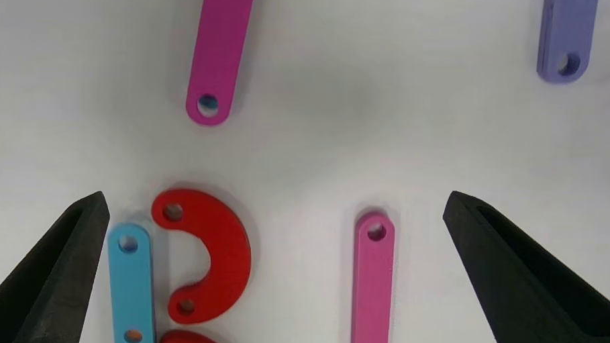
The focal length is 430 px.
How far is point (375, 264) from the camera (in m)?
0.213
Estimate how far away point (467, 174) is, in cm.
20.8
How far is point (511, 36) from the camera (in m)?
0.190
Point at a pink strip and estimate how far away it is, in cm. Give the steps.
Location: (374, 321)
Edges: (351, 319), (389, 320)
Apparent span = √((389 − 351)² + (320 − 319)²) = 38 px
True span ≈ 1.9 cm
Distance = focal length × true span ÷ apparent span = 430 × 1.9 ÷ 38 = 21.5 cm
